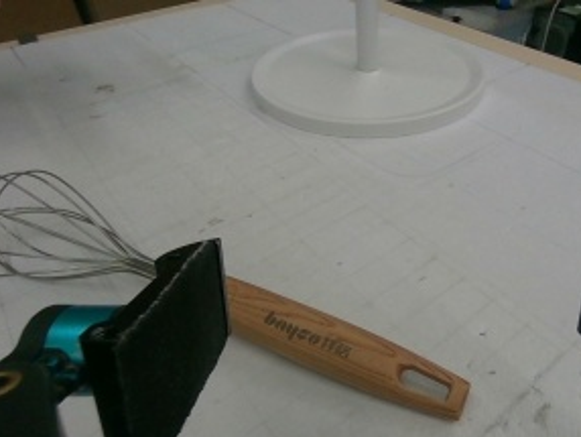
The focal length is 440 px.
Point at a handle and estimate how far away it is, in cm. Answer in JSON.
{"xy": [344, 344], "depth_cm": 17.9}
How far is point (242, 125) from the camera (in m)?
0.349
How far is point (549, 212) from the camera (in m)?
0.267
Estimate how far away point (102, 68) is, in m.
0.438
